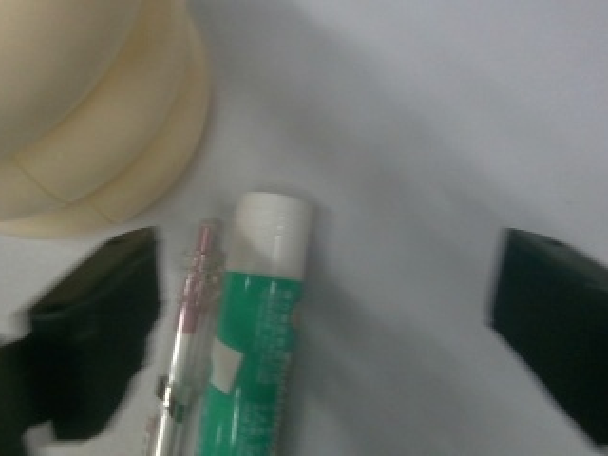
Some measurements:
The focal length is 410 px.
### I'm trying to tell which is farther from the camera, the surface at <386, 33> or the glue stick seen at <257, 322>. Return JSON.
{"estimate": "surface at <386, 33>"}

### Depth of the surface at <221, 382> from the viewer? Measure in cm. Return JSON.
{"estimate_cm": 12.0}

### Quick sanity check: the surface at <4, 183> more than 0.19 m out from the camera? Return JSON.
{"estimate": false}

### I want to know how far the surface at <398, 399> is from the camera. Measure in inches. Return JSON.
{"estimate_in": 5.6}

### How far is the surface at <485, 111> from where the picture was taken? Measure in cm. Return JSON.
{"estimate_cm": 16.1}

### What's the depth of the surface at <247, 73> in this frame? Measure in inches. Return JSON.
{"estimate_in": 6.3}

